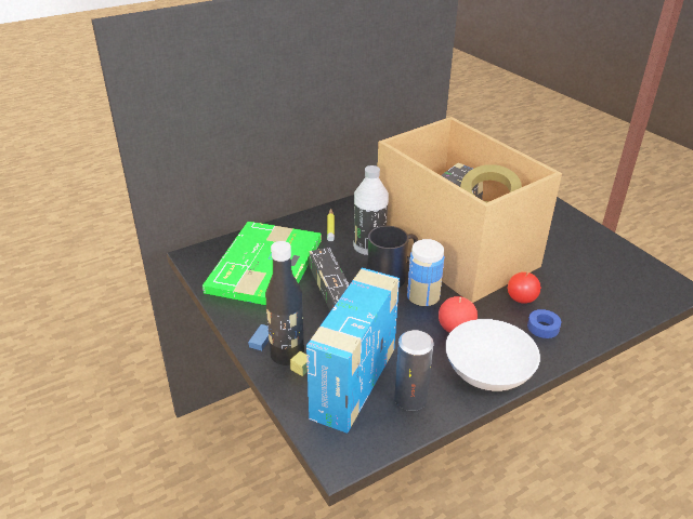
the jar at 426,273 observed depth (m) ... 1.3
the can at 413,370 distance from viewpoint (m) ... 1.0
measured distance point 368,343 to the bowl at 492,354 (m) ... 0.3
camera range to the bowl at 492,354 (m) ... 1.2
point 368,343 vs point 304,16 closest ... point 368,343
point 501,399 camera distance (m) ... 1.1
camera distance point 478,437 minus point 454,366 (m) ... 0.8
